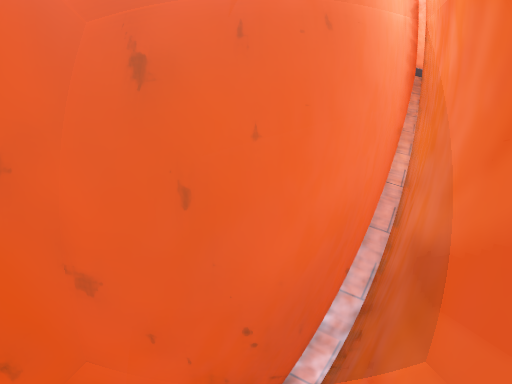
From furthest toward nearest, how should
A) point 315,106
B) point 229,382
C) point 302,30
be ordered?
point 229,382, point 315,106, point 302,30

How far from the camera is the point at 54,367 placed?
0.132 feet

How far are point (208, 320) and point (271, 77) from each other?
0.338 feet

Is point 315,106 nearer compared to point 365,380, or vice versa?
point 365,380

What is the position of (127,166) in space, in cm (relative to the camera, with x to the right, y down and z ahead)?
(-2.9, -0.6, 5.1)

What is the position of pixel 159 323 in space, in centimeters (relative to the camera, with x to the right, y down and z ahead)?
(-3.3, 4.5, 7.3)

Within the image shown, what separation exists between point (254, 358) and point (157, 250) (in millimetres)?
168

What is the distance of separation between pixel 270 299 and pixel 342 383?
7.8cm

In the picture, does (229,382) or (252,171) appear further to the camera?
(229,382)

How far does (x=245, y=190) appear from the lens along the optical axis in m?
0.094

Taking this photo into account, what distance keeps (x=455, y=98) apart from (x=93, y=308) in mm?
156

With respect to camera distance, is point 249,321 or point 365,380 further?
point 249,321

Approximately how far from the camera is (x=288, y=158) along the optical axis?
11.6 centimetres

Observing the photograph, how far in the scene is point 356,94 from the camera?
188mm

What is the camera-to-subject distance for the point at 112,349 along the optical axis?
0.189 feet

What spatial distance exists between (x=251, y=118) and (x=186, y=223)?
4.1 centimetres

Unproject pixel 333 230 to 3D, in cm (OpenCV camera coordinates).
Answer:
(8.1, 4.0, 25.3)

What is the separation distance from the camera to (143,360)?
0.230ft

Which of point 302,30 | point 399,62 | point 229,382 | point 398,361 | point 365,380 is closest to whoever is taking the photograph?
point 398,361

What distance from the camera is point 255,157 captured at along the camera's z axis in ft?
0.304

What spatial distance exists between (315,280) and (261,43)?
0.809 ft

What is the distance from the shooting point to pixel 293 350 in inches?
13.10

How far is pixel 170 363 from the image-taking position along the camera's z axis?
84 millimetres
